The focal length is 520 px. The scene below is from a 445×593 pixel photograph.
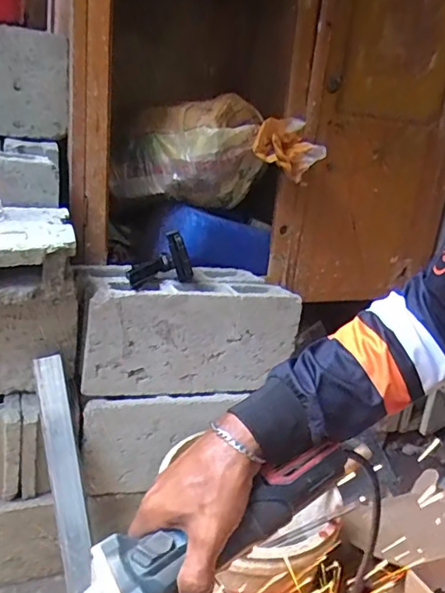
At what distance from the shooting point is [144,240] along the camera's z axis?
53.87 inches

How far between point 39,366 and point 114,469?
0.240 meters

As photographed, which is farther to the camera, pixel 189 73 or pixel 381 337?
pixel 189 73

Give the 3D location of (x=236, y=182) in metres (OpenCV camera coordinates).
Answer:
(0.029, -0.246, 1.121)

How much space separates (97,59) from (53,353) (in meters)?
0.549

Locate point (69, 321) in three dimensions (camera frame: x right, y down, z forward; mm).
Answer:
(-265, 44, 899)

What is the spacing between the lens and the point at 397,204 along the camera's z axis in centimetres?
130.2

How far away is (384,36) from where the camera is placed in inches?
44.53

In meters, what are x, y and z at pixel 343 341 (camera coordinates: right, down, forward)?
(0.105, 0.039, 0.448)

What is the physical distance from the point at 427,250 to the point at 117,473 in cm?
96.6

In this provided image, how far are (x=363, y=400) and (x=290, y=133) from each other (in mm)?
812

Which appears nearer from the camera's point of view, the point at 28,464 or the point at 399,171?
the point at 28,464

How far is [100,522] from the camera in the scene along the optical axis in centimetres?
98.5

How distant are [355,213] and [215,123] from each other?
0.425 metres

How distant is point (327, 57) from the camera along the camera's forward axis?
1.095 meters

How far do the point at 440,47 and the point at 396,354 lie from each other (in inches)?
41.24

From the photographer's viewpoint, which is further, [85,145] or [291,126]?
[291,126]

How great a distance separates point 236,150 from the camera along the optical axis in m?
1.063

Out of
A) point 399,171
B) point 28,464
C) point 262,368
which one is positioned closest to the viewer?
point 28,464

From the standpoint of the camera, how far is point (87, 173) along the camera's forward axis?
988 millimetres

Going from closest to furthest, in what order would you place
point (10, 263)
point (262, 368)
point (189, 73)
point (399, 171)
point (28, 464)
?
point (10, 263) → point (28, 464) → point (262, 368) → point (399, 171) → point (189, 73)

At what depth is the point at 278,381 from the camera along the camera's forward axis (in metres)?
0.415

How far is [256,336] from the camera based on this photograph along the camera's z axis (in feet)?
3.217
